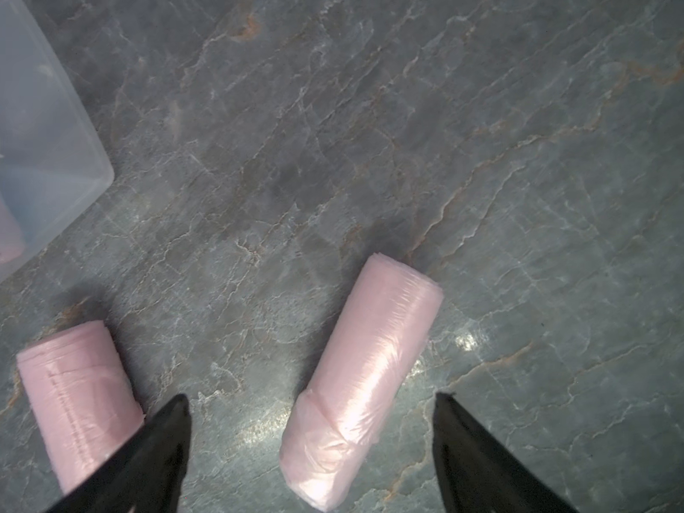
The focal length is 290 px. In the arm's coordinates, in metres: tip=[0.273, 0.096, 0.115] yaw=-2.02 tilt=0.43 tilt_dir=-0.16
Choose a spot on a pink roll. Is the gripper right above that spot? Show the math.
Pink roll: pixel (361, 368)
Where the gripper would land: (328, 321)
Error right in the image ≈ 0.021 m
Error up in the image ≈ -0.013 m
Image right, in the arm's axes = (cos(yaw), sin(yaw)) = (cos(-2.02), sin(-2.02)) = (-0.434, -0.901)
Image up, in the arm's axes = (-sin(yaw), cos(yaw)) = (0.901, -0.434)
Move = error right · image right + error up · image up = 0.021 · (-0.434, -0.901) + (-0.013) · (0.901, -0.434) = (-0.021, -0.013) m
Goal = tip + move = (0.273, 0.096) + (-0.021, -0.013) = (0.252, 0.083) m
Distance to move = √((-0.021)² + (-0.013)²) = 0.025 m
Lined up (within 0.02 m)? 0.025 ≥ 0.02, so no
